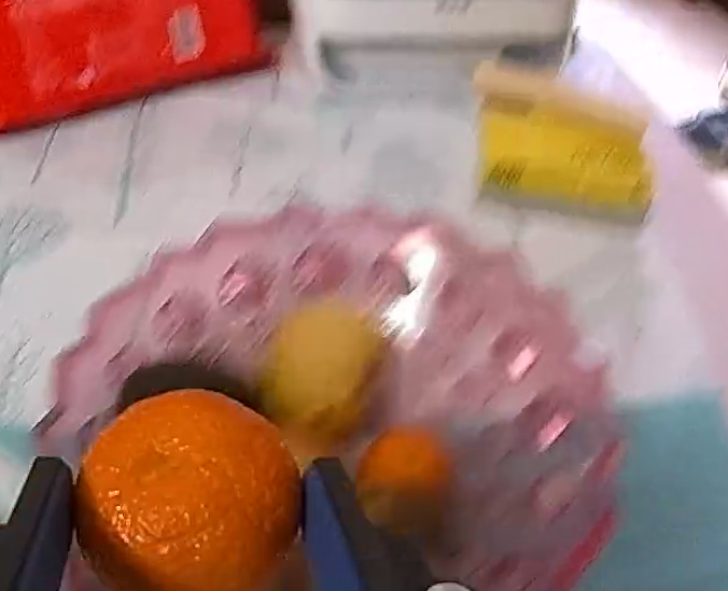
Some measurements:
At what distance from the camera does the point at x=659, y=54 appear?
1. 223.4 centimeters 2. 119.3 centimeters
1
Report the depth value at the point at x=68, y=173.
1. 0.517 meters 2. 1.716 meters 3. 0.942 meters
1
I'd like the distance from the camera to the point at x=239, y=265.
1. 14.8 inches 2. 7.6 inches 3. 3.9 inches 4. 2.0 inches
1
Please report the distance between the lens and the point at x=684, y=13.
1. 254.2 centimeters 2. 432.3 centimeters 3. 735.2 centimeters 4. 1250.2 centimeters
1
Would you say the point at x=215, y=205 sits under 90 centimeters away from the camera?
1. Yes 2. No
1
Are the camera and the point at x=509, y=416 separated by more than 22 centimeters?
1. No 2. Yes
2
